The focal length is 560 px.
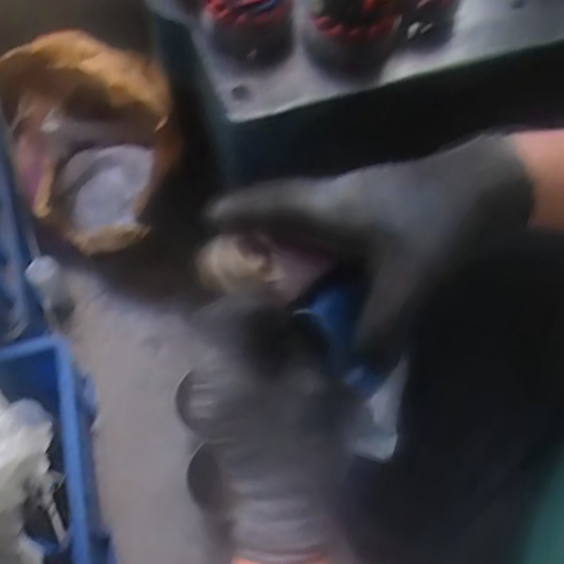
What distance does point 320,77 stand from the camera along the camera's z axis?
0.52m

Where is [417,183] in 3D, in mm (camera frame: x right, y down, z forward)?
(82, -60, 340)

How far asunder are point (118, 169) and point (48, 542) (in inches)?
19.65

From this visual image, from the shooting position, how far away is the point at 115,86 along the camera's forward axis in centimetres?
66.9

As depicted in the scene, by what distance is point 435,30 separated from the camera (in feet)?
1.86

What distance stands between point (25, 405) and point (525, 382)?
0.57 metres

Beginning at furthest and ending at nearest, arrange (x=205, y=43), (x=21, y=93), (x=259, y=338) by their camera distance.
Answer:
(x=21, y=93)
(x=205, y=43)
(x=259, y=338)

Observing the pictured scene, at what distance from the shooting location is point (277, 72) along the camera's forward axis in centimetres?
52.5

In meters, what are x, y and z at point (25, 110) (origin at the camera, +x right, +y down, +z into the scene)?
(-0.374, -0.249, 0.809)

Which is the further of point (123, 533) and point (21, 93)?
point (21, 93)

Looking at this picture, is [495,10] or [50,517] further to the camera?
[50,517]

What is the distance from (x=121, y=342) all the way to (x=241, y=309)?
0.56 m

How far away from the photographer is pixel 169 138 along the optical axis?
680 mm

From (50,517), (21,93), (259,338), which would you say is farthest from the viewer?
(21,93)

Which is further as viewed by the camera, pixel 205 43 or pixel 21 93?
pixel 21 93

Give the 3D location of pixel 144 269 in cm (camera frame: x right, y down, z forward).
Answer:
(-20.6, -1.9, 84.2)

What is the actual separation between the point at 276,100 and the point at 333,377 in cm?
29.1

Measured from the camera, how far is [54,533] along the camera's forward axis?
28.30 inches

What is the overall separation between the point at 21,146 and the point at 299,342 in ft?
2.18

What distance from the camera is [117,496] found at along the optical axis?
2.444 feet

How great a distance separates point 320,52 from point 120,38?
561 millimetres

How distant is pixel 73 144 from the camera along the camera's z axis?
32.74 inches

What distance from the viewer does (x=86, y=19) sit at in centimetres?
93.0
